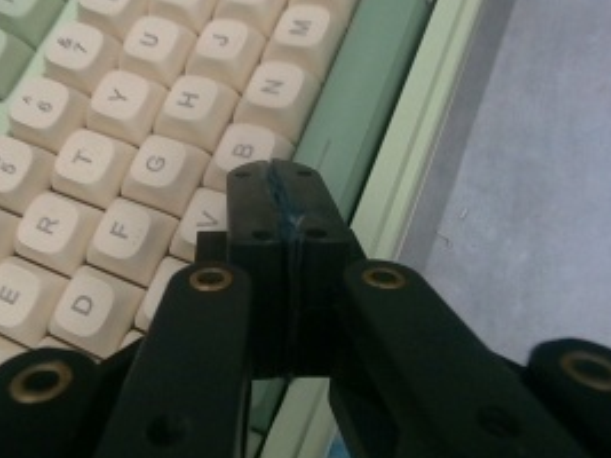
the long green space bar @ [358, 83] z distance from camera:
122 mm.
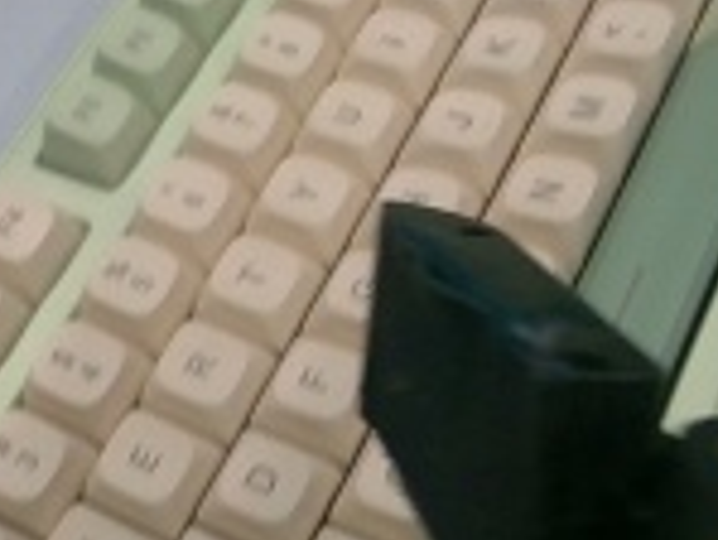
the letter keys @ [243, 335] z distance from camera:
179 mm.
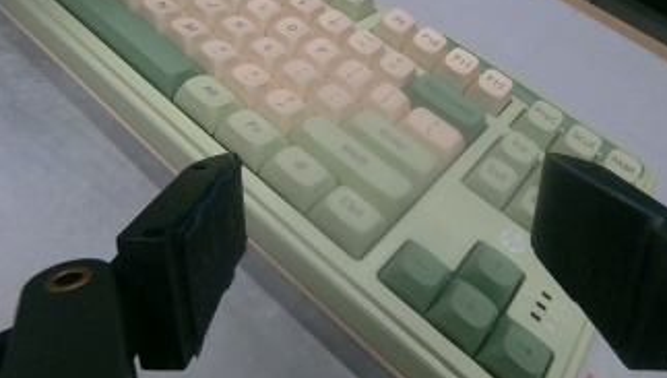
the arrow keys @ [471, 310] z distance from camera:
135 mm.
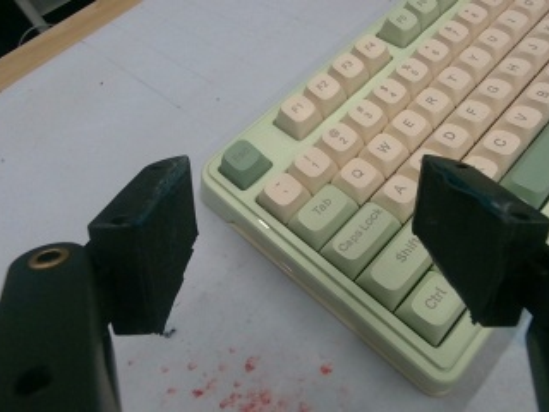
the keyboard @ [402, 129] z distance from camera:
172 mm.
